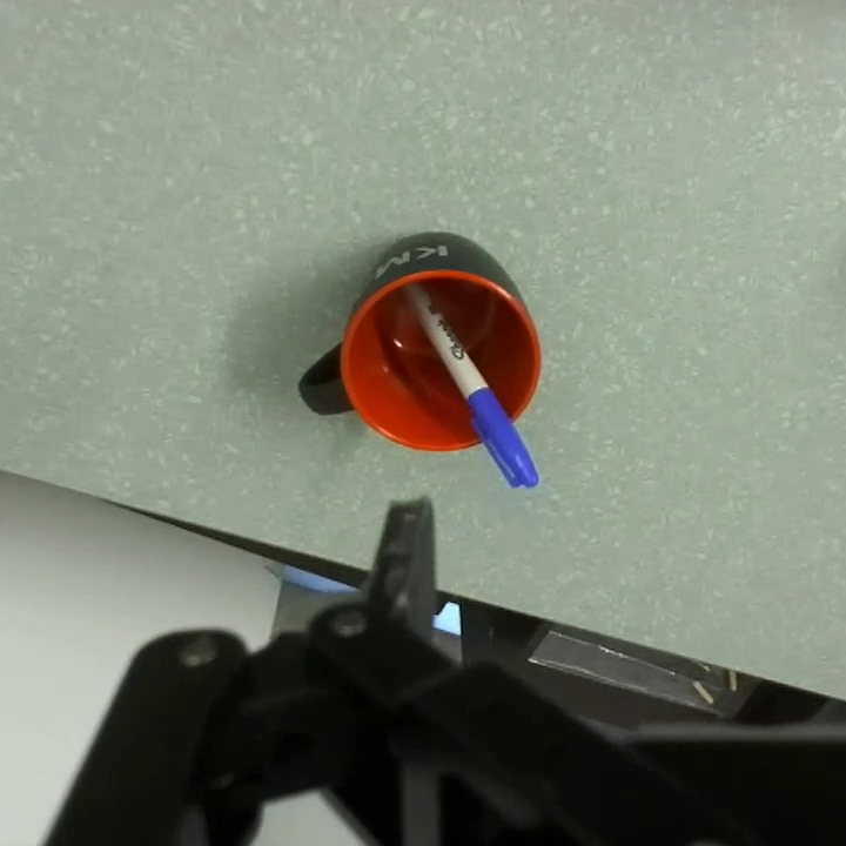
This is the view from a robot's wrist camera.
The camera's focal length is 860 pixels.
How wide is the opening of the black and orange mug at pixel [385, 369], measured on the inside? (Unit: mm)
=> Roughly 83 mm.
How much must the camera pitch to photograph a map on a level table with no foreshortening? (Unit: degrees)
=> Roughly 29 deg.
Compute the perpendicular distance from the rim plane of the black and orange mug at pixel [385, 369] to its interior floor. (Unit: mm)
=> Roughly 75 mm.
